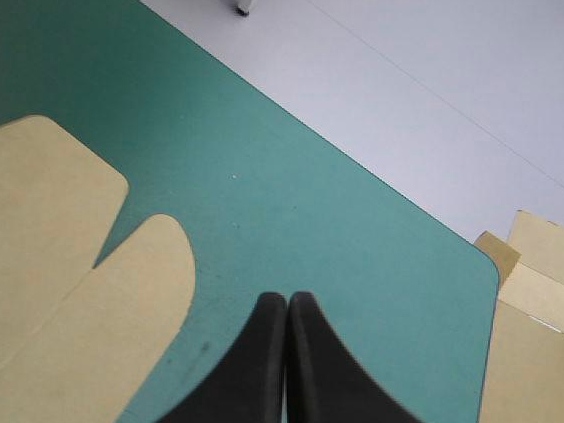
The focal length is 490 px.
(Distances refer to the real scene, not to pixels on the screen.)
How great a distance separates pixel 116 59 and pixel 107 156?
14.7 centimetres

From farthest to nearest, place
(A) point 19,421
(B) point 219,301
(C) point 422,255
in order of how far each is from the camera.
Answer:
(C) point 422,255 → (B) point 219,301 → (A) point 19,421

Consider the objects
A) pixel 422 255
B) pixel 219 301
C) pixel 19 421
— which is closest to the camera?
pixel 19 421

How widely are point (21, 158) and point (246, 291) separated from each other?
0.267 metres

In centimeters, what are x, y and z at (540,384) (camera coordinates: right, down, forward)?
(37.4, 25.0, 73.1)

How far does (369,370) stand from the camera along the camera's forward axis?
55.8 cm

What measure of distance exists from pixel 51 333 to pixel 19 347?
2.6 cm

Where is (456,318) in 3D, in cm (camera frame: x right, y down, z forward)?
(22.7, 13.9, 65.2)

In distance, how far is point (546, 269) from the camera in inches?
33.36

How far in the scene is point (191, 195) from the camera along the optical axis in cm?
56.8

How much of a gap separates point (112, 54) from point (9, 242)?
277 mm

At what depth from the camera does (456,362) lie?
24.26 inches

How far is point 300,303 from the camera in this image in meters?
0.113

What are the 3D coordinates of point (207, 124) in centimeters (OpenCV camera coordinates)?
(-9.5, -11.1, 62.8)

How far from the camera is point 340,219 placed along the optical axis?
0.649m

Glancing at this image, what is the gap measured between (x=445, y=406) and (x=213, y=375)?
22.39 inches

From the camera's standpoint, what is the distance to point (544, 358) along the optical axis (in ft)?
2.489

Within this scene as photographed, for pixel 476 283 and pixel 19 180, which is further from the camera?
pixel 476 283

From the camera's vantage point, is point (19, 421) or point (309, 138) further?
point (309, 138)

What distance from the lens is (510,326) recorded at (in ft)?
2.506

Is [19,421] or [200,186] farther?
[200,186]

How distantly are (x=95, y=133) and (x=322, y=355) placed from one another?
0.521 metres

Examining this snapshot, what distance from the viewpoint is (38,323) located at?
1.429 ft
